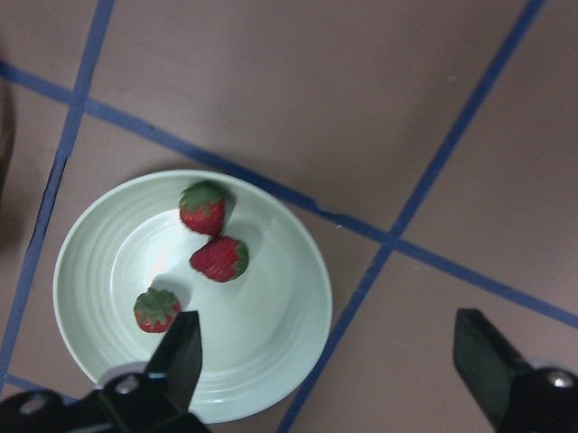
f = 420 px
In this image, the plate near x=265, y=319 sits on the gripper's left.
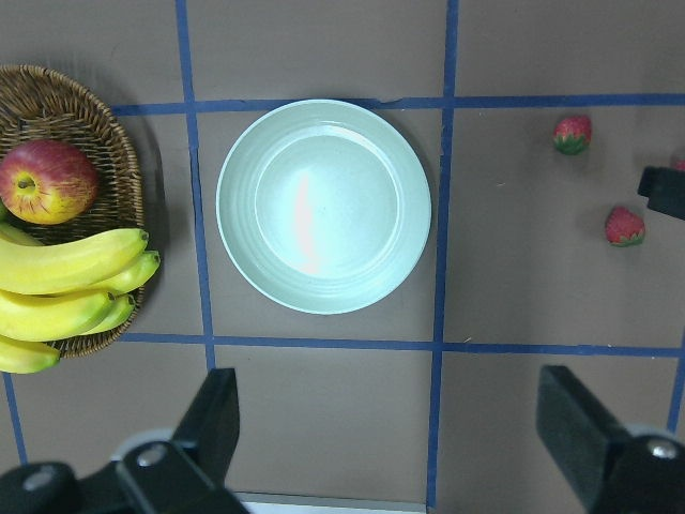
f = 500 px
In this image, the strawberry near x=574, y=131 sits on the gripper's right.
